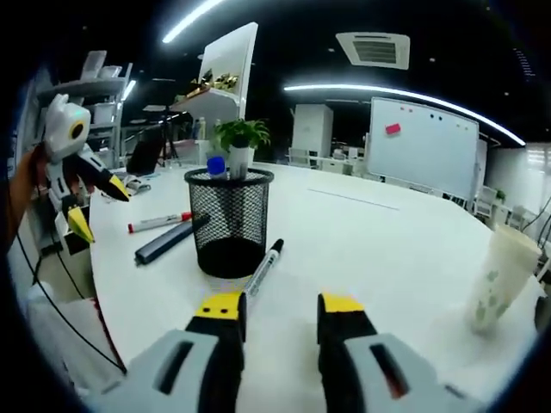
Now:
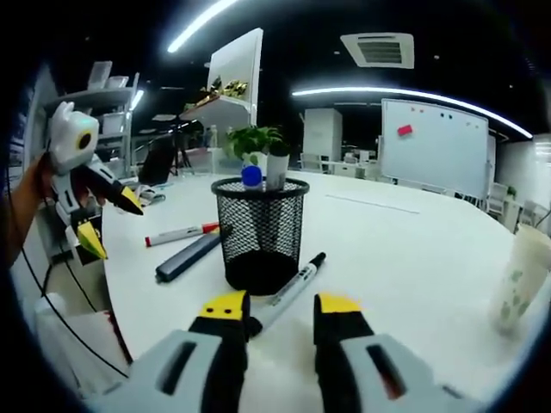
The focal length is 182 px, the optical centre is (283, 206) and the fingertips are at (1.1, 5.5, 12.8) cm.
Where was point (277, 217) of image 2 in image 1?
[243, 205]
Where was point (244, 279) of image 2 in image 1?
[216, 264]
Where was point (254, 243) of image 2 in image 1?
[225, 230]
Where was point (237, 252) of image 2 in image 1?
[209, 238]
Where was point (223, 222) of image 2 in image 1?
[195, 209]
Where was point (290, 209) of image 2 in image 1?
[254, 198]
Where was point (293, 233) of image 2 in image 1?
[260, 222]
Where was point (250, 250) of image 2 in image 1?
[222, 237]
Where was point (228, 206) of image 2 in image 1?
[199, 195]
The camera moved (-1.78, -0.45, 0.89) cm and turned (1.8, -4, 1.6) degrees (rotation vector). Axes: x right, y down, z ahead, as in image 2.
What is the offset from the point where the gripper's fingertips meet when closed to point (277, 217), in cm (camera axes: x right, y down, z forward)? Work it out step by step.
In image 1: (243, 205)
Lens distortion: small
Without the rotation = (243, 205) rotated by (-1.8, 4, -1.6) degrees = (256, 212)
Disparity in x = 256 − 277 = -21 px
Pixels from centre = 256 − 283 = -27 px
Depth = (focal length × move right − pixels from centre × move ahead) / disparity = (182 × (-1.78) − (-27) × 0.89) / (-21) = (-323.96 − (-24.03)) / (-21) = -299.93 / (-21) = 14.3 cm
Right of the camera = (x − centre x) × depth / focal length = (277 − 283) × 14.3 / 182 = -0.5 cm
Down from the camera = (y − centre y) × depth / focal length = (217 − 206) × 14.3 / 182 = 0.9 cm
Offset = (right, down, depth) − fingertips = (-0.5, 0.9, 14.3) − (1.1, 5.5, 12.8) = (-1.6, -4.6, 1.5) cm
Between the fingers? no
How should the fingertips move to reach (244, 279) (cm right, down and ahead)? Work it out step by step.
In image 1: (216, 264)
Lens distortion: too large to triangulate
Estimated depth ≈ 15.0 cm
Right of the camera ≈ -3.5 cm
Down from the camera ≈ 6.5 cm
Offset = (right, down, depth) − fingertips = (-3.5, 6.5, 15.0) − (1.1, 5.5, 12.8) = (-4.6, 1.0, 2.2) cm
Between the fingers? no
